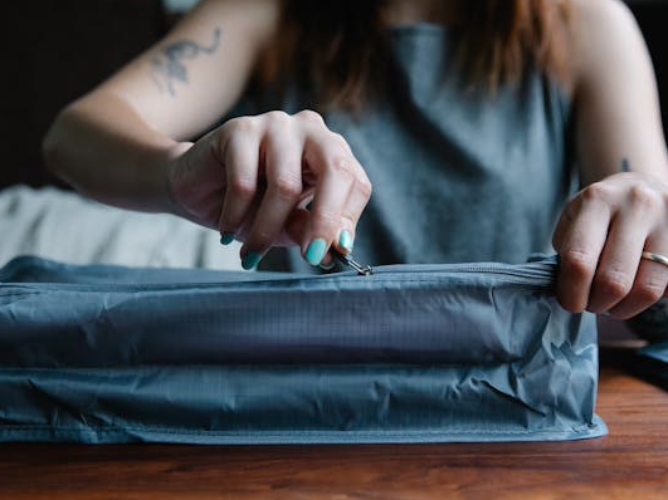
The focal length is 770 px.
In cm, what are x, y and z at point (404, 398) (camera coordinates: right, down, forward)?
(3, 7, 38)

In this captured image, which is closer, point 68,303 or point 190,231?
point 68,303

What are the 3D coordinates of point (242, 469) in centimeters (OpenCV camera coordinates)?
(-4, 10, 34)

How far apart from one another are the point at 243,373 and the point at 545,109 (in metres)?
0.66

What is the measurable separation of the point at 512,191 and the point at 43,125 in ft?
5.42

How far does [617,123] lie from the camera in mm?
832

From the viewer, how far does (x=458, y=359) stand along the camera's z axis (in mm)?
383

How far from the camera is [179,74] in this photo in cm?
86

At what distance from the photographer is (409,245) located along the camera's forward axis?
2.93ft

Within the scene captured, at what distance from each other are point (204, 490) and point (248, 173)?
0.55 feet

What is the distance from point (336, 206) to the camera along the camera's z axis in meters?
0.39

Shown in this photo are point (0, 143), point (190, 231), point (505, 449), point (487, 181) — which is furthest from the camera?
point (0, 143)

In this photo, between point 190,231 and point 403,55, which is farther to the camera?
point 190,231

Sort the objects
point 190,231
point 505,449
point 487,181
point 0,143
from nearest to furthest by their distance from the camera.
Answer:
point 505,449, point 487,181, point 190,231, point 0,143

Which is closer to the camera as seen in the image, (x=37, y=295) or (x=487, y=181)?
(x=37, y=295)

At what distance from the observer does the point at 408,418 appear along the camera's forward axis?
382 millimetres

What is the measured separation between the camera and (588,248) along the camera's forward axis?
0.40 metres

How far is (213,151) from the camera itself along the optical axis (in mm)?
438

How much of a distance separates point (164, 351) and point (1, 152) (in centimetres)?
200

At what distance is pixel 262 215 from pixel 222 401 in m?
0.10

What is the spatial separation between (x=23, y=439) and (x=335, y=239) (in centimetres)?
18

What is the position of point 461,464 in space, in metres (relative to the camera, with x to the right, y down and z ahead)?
(0.06, 0.10, 0.34)

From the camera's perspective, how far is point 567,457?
1.15 ft
